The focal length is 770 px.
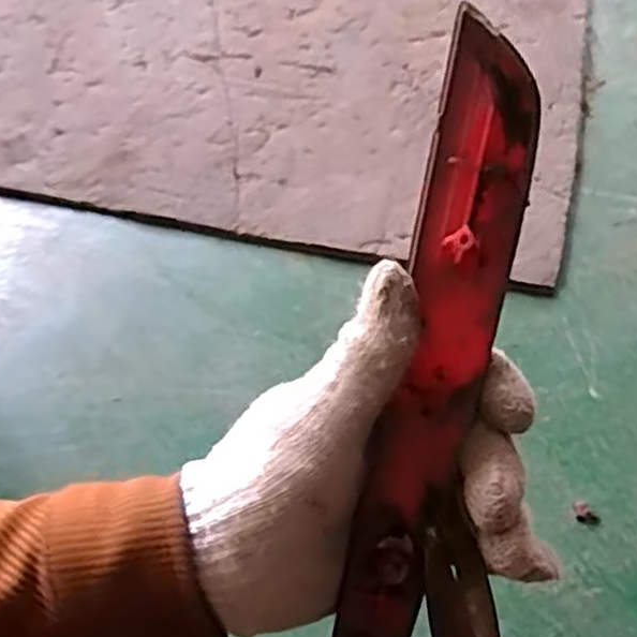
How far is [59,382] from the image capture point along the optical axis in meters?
0.98

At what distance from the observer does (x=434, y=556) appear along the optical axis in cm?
30.8

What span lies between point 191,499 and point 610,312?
82.3cm

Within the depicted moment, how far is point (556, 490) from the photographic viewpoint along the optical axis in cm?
84.1

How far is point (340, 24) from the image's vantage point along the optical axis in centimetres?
134.2

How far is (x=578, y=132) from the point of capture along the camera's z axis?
47.61 inches

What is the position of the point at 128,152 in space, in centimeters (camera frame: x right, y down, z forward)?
(-26.4, -22.3, 117.7)

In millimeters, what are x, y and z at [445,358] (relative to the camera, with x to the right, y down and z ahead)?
(51, 18, 305)

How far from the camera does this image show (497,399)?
299 millimetres

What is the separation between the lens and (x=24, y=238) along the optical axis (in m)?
1.10

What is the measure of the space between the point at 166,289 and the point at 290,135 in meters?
0.32

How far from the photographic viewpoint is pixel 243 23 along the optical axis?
136.7cm

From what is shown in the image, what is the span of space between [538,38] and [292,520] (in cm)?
123.7

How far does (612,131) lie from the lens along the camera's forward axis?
3.998ft

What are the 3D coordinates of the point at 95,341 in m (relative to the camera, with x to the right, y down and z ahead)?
(-0.274, 0.037, 0.998)

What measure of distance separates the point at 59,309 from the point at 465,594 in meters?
0.82

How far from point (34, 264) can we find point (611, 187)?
812mm

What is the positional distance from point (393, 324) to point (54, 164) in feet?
3.24
